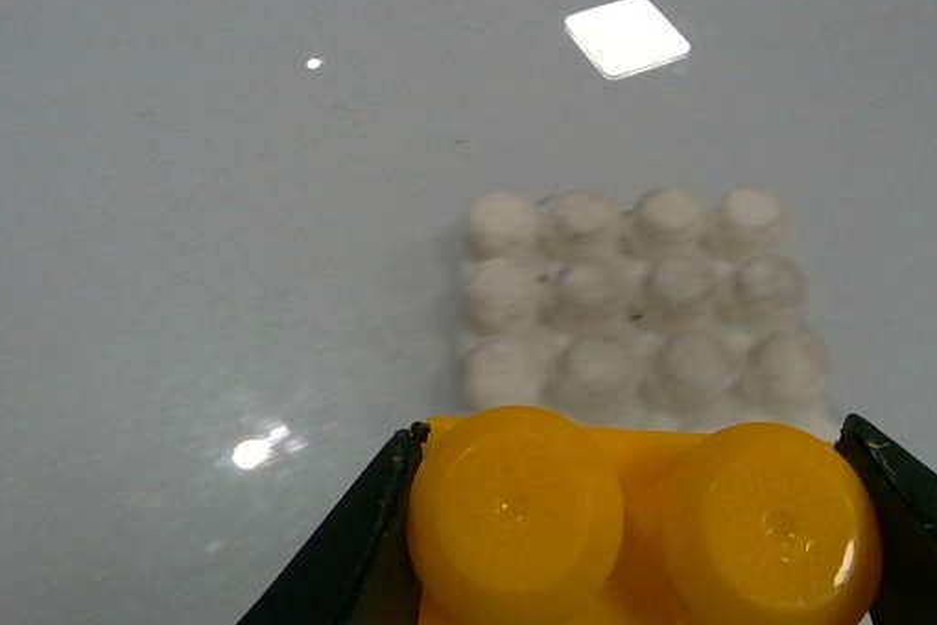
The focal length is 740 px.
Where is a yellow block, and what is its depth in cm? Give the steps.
Pixel: (722, 550)
Edges: (408, 522), (879, 555)
Apparent size = √((879 − 408)² + (555 − 522)²) = 472 px
Actual size ≈ 5.3 cm
Depth = focal length × actual size ÷ apparent size = 740 × 5.3 ÷ 472 = 8.3 cm
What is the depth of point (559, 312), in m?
0.257
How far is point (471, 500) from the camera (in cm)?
8.6
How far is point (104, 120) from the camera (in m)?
0.343
